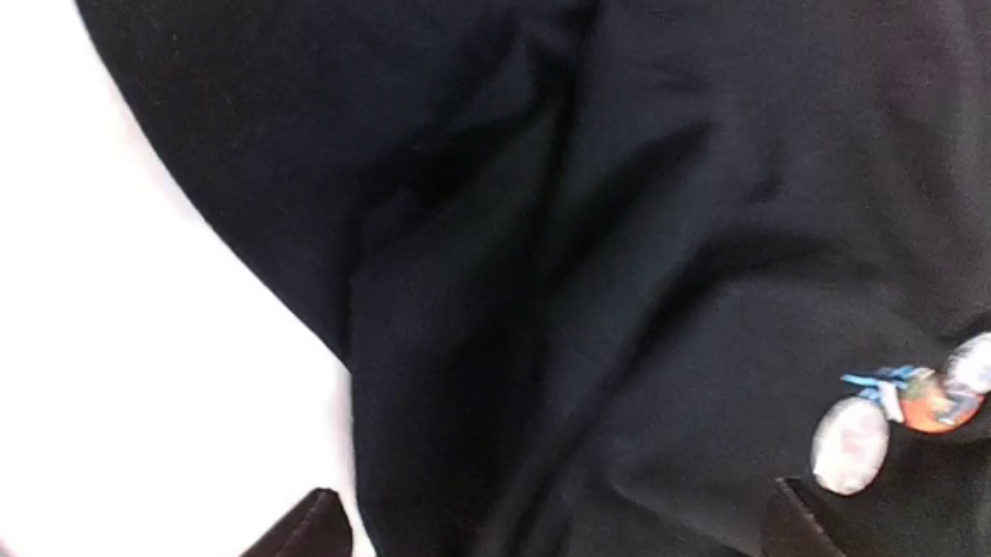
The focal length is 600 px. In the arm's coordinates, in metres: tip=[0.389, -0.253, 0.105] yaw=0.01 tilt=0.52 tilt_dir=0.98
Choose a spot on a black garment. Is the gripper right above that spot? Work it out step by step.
Black garment: pixel (610, 120)
Where the gripper would land: (460, 388)
Gap right in the image ≈ 0.044 m
Gap up in the image ≈ 0.079 m
Image right, in the arm's axes = (cos(yaw), sin(yaw)) = (cos(0.01), sin(0.01)) = (1.000, 0.010)
Image up, in the arm's axes = (-sin(yaw), cos(yaw)) = (-0.010, 1.000)
Move = gap right · image right + gap up · image up = 0.044 · (1.000, 0.010) + 0.079 · (-0.010, 1.000) = (0.043, 0.079) m
New position = tip + move = (0.389, -0.253) + (0.043, 0.079) = (0.432, -0.174) m
Length of the move = √(0.043² + 0.079²) = 0.090 m
Lined up (within 0.02 m)? 0.090 ≥ 0.02, so no
